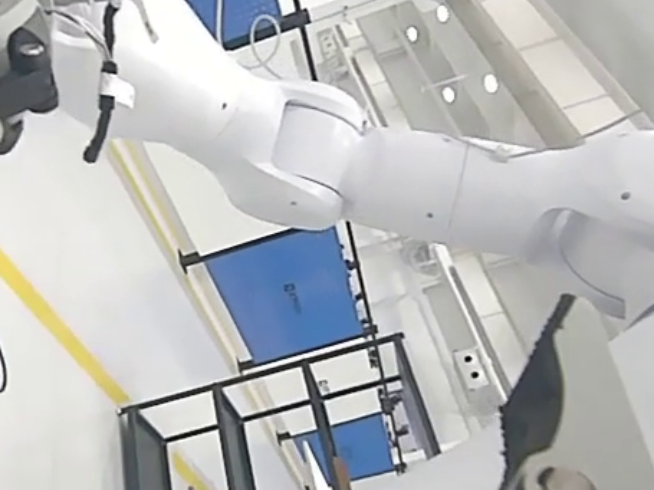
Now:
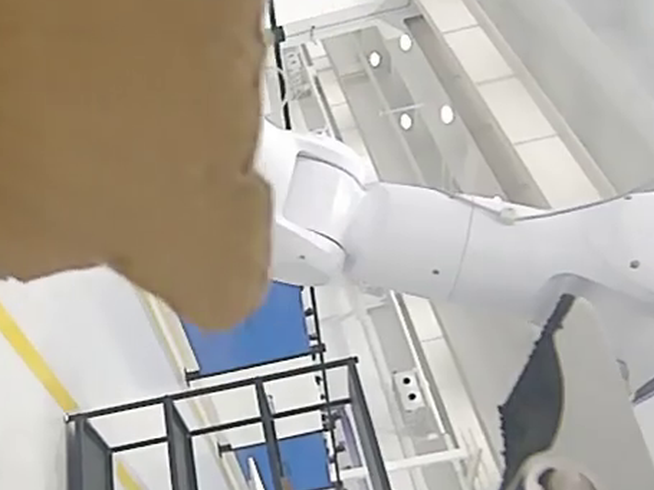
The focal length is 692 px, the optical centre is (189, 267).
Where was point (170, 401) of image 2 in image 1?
[219, 389]
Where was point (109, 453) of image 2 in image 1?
[164, 443]
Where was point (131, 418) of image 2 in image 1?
[181, 408]
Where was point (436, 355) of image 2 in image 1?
[497, 330]
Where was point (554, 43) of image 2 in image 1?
[597, 1]
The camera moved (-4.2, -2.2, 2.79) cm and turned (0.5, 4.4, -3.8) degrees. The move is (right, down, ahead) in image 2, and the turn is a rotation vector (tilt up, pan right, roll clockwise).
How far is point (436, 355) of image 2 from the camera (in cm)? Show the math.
Same point in image 1: (497, 330)
Lens distortion: small
With the camera's turn undone = (497, 330) rotated by (-0.5, -4.4, 3.8) degrees = (431, 352)
Disparity in x = 431 - 436 = -5 px, too small to triangulate
Depth ~ 505.9 cm
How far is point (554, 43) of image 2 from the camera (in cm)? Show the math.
Same point in image 1: (597, 1)
Lens distortion: too large to triangulate
Depth ~ 459.5 cm
